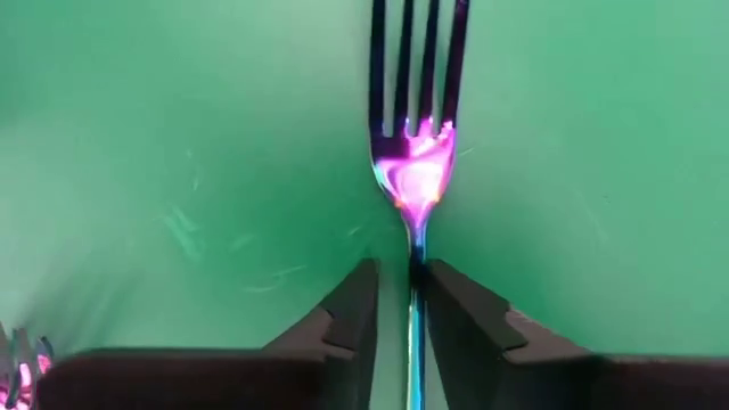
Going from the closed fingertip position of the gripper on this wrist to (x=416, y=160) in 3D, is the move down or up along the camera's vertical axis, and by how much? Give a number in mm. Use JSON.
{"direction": "up", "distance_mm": 30}

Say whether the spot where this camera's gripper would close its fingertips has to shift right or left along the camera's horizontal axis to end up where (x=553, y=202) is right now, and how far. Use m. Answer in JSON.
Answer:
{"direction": "right", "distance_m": 0.038}

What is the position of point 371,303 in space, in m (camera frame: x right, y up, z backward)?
(0.001, -0.021, -0.079)

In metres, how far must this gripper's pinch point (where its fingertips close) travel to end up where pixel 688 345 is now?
0.09

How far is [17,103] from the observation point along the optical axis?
0.08 m

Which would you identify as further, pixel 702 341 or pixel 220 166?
pixel 702 341

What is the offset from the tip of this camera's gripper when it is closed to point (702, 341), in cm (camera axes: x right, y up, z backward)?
(9.0, -2.2, 0.0)

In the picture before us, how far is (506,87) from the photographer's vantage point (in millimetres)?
91

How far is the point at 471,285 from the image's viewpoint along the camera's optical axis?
86 millimetres

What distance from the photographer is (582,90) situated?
0.09 metres

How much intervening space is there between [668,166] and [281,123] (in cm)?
10.2

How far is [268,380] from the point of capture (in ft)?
0.12

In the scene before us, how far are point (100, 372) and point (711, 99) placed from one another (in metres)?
0.14

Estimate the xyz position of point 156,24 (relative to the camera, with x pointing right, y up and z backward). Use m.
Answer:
(-0.047, 0.041, -0.082)

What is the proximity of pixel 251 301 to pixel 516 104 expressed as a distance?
0.08 metres

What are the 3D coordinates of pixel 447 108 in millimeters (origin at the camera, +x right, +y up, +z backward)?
(20, 24, -92)

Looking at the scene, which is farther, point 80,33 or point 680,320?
point 680,320

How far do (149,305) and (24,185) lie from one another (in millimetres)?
40

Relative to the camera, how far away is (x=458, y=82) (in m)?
0.09

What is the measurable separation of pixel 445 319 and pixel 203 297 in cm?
6.1

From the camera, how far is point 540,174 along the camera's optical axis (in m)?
0.10

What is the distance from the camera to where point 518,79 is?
9.1 cm

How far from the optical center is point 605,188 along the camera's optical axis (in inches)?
3.83

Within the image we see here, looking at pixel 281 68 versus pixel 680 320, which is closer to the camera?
pixel 281 68

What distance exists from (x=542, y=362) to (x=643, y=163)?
0.256ft
